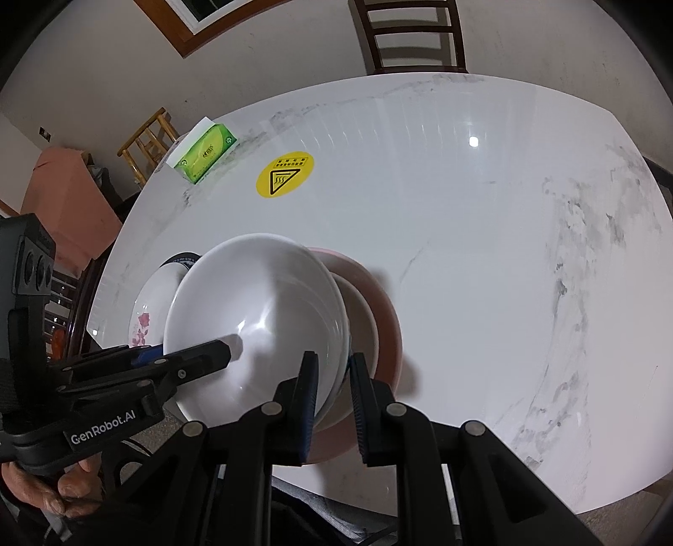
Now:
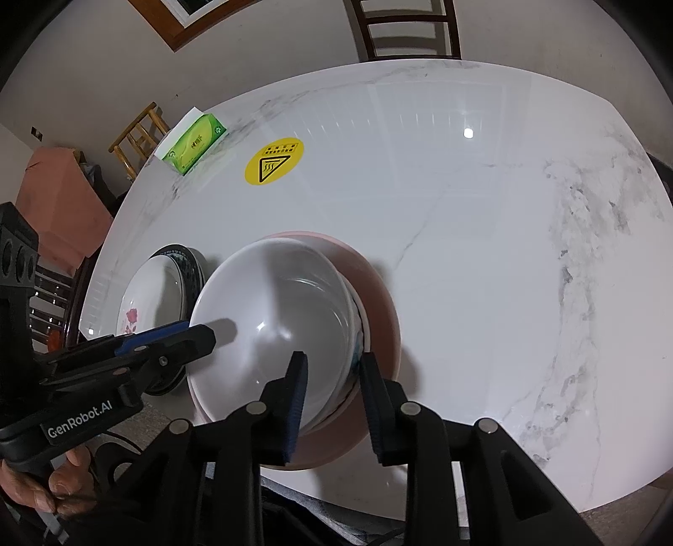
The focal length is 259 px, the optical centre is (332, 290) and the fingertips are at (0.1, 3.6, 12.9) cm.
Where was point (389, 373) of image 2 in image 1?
[389, 377]
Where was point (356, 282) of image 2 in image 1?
[362, 296]
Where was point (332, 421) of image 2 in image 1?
[339, 419]
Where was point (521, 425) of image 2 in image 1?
[514, 429]
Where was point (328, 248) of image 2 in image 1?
[334, 261]
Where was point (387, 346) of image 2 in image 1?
[388, 354]
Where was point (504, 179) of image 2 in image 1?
[505, 196]
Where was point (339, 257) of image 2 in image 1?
[347, 273]
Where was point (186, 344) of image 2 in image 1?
[202, 358]
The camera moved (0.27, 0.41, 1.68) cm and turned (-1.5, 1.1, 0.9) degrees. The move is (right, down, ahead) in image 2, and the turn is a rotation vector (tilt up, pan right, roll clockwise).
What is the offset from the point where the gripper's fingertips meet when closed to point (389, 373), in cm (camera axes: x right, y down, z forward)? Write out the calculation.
Match in image 1: (389, 377)
Lens distortion: small
Corrected for the turn = (389, 377) rotated by (1.5, -1.1, -0.9) degrees = (385, 368)
Disparity in y = 368 − 373 = -5 px, too small to triangulate
Depth ≈ 12.3 cm
Right of the camera ≈ 2.9 cm
Down from the camera ≈ 4.1 cm
Offset = (right, down, depth) − fingertips = (2.9, 4.1, 12.3) − (0.1, 3.6, 12.9) = (2.8, 0.5, -0.6) cm
Between the fingers? maybe
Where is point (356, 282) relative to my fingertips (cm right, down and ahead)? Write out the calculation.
Match in image 1: (362, 296)
Lens distortion: small
Corrected for the turn = (362, 296) rotated by (1.5, -1.1, -0.9) degrees = (357, 289)
Disparity in y = 289 − 282 = 7 px, too small to triangulate
Depth ≈ 14.0 cm
Right of the camera = (x − centre x) × depth ÷ focal length = (356 − 332) × 14.0 ÷ 259 = 1.3 cm
Down from the camera = (y − centre y) × depth ÷ focal length = (282 − 290) × 14.0 ÷ 259 = -0.4 cm
Offset = (right, down, depth) − fingertips = (1.3, -0.4, 14.0) − (0.1, 3.6, 12.9) = (1.2, -4.0, 1.1) cm
Between the fingers? no
